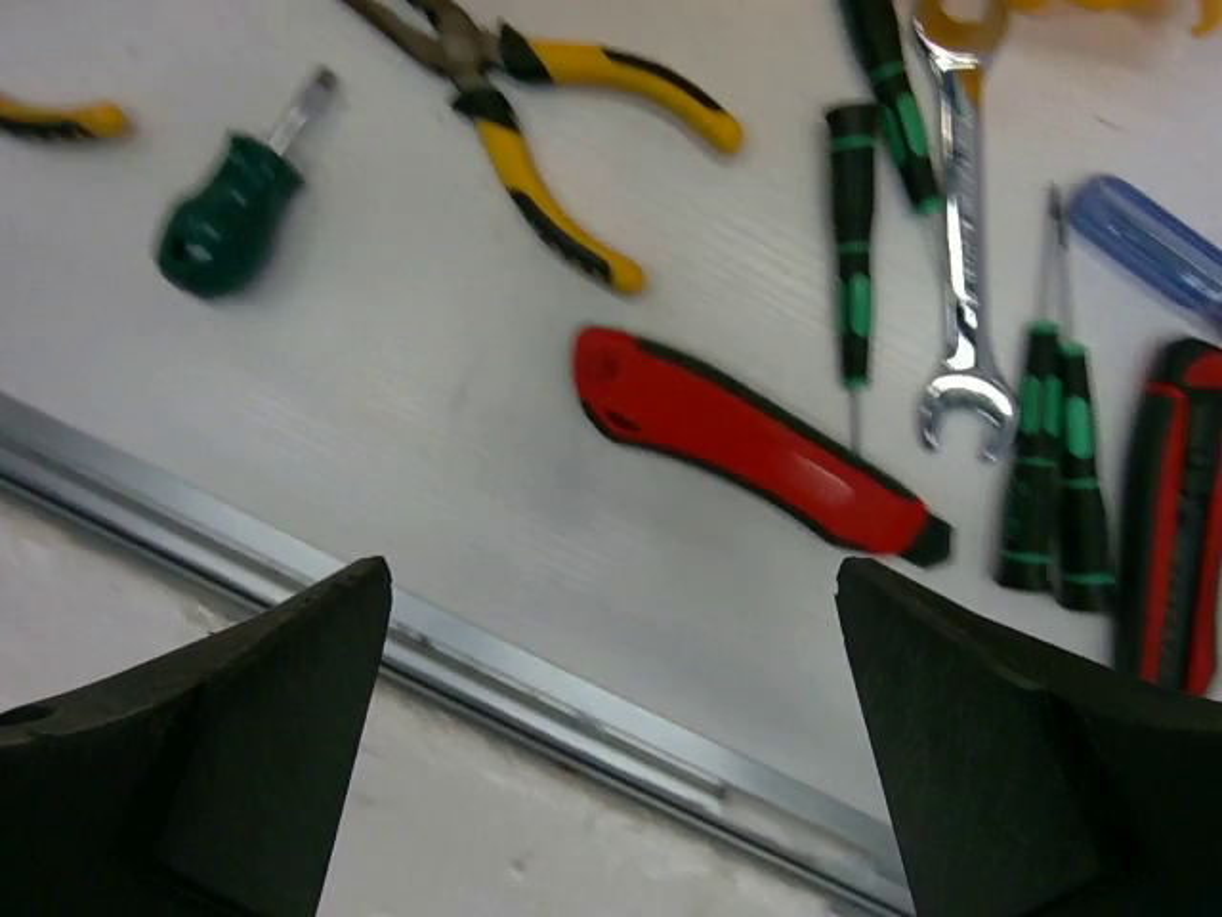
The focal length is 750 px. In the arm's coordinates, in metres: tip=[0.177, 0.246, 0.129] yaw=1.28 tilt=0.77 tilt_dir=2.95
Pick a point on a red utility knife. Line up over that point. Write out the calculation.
Red utility knife: at (652, 396)
Going straight down, the gripper lands at: (647, 495)
Offset right in the image ≈ 0.003 m
Offset up in the image ≈ 0.038 m
Image right, in the arm's axes = (cos(yaw), sin(yaw)) = (cos(1.28), sin(1.28)) = (0.287, 0.958)
Image up, in the arm's axes = (-sin(yaw), cos(yaw)) = (-0.958, 0.287)
Move = offset right × image right + offset up × image up = 0.003 × (0.287, 0.958) + 0.038 × (-0.958, 0.287) = (-0.036, 0.014) m
New position = tip + move = (0.177, 0.246) + (-0.036, 0.014) = (0.141, 0.260) m
Distance to move = √((-0.036)² + 0.014²) = 0.039 m
Lined up to begin with (within 0.02 m)? 0.039 ≥ 0.02, so no
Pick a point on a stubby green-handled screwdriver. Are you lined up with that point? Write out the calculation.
Stubby green-handled screwdriver: at (214, 249)
Going straight down, the gripper lands at: (647, 495)
Offset right in the image ≈ -0.149 m
Offset up in the image ≈ 0.091 m
Image right, in the arm's axes = (cos(yaw), sin(yaw)) = (cos(1.28), sin(1.28)) = (0.287, 0.958)
Image up, in the arm's axes = (-sin(yaw), cos(yaw)) = (-0.958, 0.287)
Move = offset right × image right + offset up × image up = -0.149 × (0.287, 0.958) + 0.091 × (-0.958, 0.287) = (-0.130, -0.117) m
New position = tip + move = (0.177, 0.246) + (-0.130, -0.117) = (0.047, 0.129) m
Distance to move = √((-0.130)² + (-0.117)²) = 0.175 m
Lined up (within 0.02 m)? 0.175 ≥ 0.02, so no
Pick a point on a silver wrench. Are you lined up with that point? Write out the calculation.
Silver wrench: at (969, 381)
Going straight down, the gripper lands at: (647, 495)
Offset right in the image ≈ 0.120 m
Offset up in the image ≈ 0.043 m
Image right, in the arm's axes = (cos(yaw), sin(yaw)) = (cos(1.28), sin(1.28)) = (0.287, 0.958)
Image up, in the arm's axes = (-sin(yaw), cos(yaw)) = (-0.958, 0.287)
Move = offset right × image right + offset up × image up = 0.120 × (0.287, 0.958) + 0.043 × (-0.958, 0.287) = (-0.007, 0.127) m
New position = tip + move = (0.177, 0.246) + (-0.007, 0.127) = (0.170, 0.373) m
Distance to move = √((-0.007)² + 0.127²) = 0.127 m
Lined up (within 0.02 m)? 0.127 ≥ 0.02, so no
